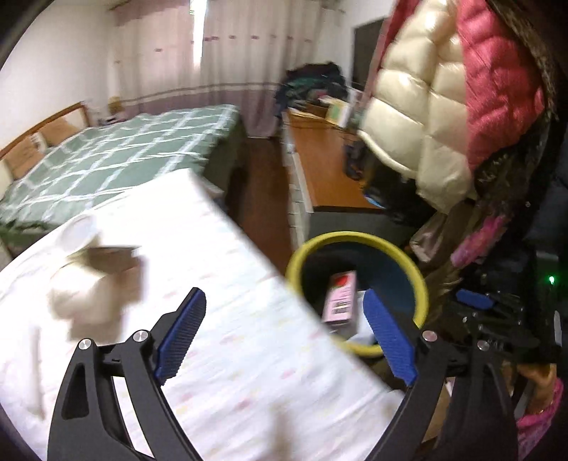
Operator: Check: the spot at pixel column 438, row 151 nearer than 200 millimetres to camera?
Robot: No.
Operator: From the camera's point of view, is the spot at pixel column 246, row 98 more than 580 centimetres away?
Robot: No.
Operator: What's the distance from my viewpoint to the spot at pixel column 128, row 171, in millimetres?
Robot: 801 millimetres.
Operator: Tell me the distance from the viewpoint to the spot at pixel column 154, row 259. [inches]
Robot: 10 inches.
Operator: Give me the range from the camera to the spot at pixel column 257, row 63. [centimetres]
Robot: 210 centimetres.
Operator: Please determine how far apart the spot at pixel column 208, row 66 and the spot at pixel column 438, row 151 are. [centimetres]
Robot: 290 centimetres.
